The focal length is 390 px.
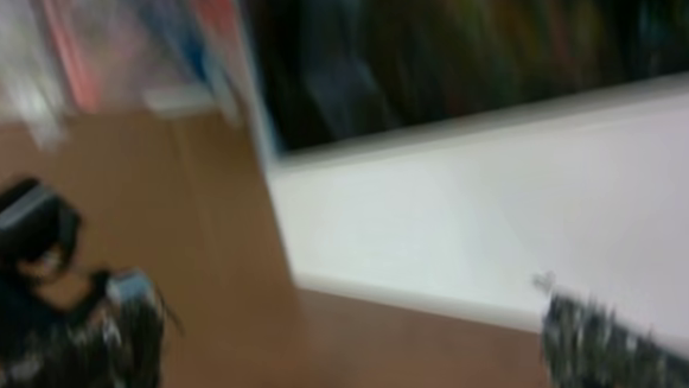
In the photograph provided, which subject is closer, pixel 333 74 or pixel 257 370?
pixel 257 370

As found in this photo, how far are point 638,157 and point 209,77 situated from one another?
973 millimetres

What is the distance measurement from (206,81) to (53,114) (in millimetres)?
363

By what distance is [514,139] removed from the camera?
0.65m

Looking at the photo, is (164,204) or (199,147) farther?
(199,147)

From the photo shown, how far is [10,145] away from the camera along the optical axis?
0.78 m

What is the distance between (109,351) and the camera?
0.247 feet

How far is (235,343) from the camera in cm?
90.3

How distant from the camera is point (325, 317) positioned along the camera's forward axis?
3.027 ft

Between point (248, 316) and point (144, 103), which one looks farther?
point (248, 316)

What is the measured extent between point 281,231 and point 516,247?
2.354ft

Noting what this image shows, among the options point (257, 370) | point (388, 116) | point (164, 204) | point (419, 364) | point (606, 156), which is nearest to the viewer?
point (606, 156)

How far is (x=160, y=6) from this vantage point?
38.13 inches

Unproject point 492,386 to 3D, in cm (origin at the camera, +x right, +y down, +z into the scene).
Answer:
(22.2, 28.8, 57.3)

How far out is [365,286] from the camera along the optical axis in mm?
1011

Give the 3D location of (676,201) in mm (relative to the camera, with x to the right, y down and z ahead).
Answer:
(453, 10, 520)

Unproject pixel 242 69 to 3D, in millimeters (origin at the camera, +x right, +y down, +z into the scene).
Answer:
(-297, -363, 1117)

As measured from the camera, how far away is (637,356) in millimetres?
68

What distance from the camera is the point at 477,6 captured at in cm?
67.6

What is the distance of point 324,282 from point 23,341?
0.86 m

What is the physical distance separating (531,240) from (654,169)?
210mm

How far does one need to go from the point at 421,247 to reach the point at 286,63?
589mm

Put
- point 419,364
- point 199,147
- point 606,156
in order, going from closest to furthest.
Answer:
point 606,156, point 419,364, point 199,147
